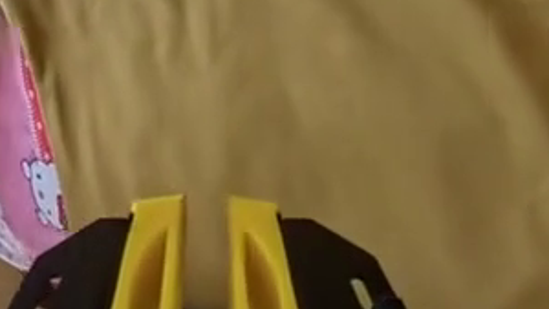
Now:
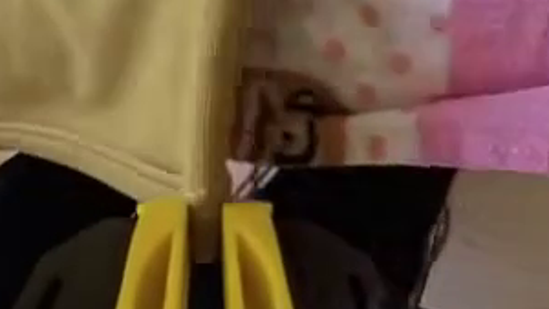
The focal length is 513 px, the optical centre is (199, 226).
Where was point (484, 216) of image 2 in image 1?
out of view
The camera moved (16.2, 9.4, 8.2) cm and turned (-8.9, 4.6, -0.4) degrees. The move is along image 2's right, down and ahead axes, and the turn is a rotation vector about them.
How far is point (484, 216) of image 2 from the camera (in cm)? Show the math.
In image 1: out of view, so can't triangulate
Depth by eye ≈ 69.8 cm
